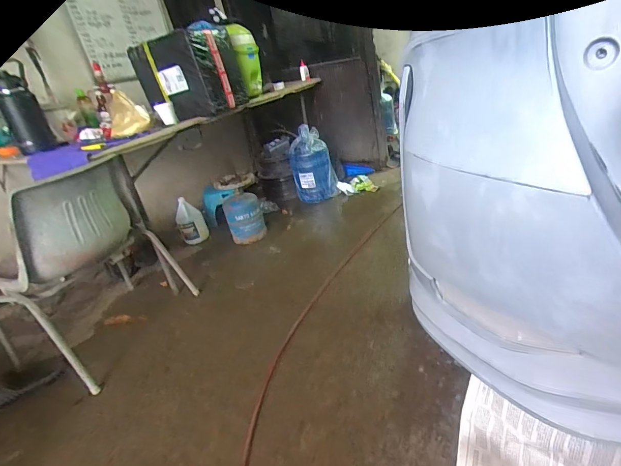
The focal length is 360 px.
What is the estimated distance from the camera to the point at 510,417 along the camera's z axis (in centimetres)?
55.5

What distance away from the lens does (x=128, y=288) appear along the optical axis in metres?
1.910

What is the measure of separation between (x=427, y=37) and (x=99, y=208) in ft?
4.058

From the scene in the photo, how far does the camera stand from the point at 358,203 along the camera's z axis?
2.327 m

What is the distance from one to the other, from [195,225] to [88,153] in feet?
3.062

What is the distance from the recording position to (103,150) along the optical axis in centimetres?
133.4

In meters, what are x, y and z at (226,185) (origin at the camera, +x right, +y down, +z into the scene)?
(-0.438, -0.254, 1.992)

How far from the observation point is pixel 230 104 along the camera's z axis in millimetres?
1765

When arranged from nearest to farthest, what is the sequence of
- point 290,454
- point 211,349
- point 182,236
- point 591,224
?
point 591,224
point 290,454
point 211,349
point 182,236

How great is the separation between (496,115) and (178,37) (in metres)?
1.493

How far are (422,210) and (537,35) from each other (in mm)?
241

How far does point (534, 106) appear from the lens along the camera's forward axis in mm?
335

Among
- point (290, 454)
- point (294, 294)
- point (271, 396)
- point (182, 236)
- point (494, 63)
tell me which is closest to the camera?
point (494, 63)

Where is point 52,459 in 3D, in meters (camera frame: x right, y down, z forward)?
(-0.753, 0.670, 1.166)

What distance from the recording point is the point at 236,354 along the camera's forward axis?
53.04 inches

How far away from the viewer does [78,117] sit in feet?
5.616

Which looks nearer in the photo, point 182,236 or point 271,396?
point 271,396

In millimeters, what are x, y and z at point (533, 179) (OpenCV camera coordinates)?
(219, -53, 330)

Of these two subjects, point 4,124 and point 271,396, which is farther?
point 4,124

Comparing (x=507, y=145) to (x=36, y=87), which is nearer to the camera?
(x=507, y=145)

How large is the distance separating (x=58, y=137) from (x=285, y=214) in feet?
4.070

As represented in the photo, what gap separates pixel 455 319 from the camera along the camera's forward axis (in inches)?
20.97

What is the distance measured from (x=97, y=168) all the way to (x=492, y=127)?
124.5 centimetres
